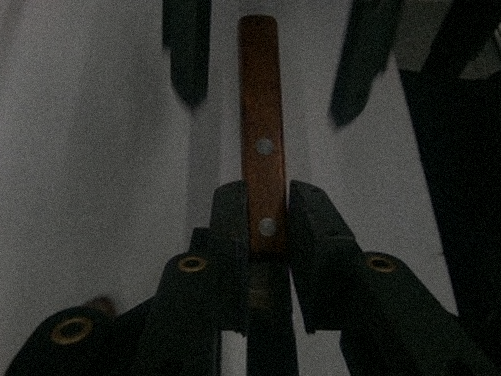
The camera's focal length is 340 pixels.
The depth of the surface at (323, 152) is 18.6 cm.
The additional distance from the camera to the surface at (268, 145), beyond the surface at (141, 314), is 3.0 cm.
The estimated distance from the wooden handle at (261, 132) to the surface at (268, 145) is 0.4 cm.
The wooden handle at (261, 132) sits 9.8 cm from the camera.
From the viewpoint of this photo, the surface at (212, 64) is 20.1 cm away.
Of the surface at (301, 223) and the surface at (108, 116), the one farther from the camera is the surface at (108, 116).
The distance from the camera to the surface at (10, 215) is 15.6 cm.
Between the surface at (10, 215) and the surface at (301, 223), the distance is 14.6 cm.
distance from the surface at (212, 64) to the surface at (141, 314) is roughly 16.6 cm
